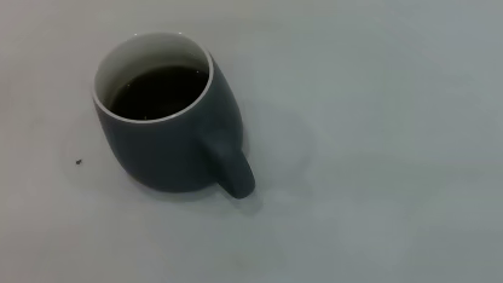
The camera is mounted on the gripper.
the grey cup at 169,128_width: 10 cm
